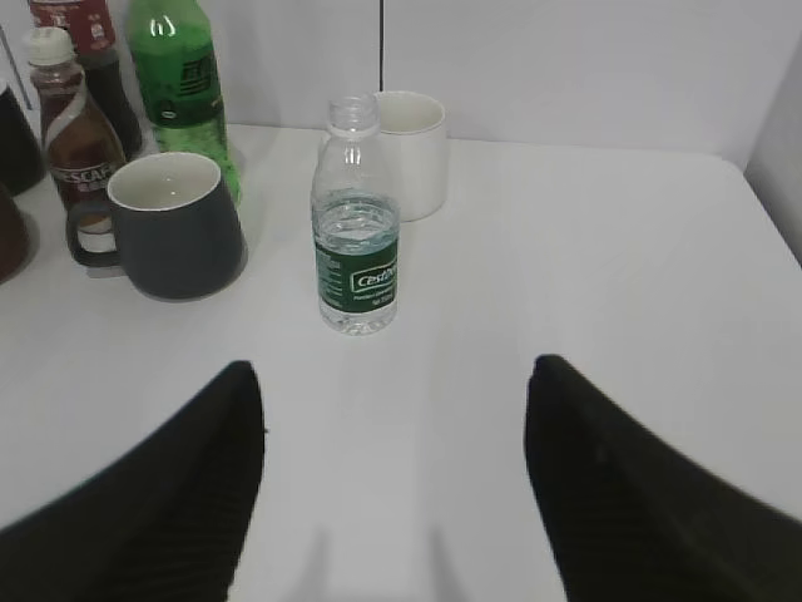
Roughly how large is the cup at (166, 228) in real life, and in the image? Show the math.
Actual span: about 12.1 cm
Edge pixels: (74, 258), (233, 207)
Span in the image = sqrt((233 - 74)^2 + (258 - 207)^2) = 167 px
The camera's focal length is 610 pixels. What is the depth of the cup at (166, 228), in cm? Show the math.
Distance from the camera = focal length * actual span / span in the image = 610 * 12.1 / 167 = 44.2 cm
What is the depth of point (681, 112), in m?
0.608
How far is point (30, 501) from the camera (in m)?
0.341
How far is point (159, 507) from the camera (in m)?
0.073
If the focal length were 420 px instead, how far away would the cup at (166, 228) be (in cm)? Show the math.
Distance from the camera = focal length * actual span / span in the image = 420 * 12.1 / 167 = 30.4 cm
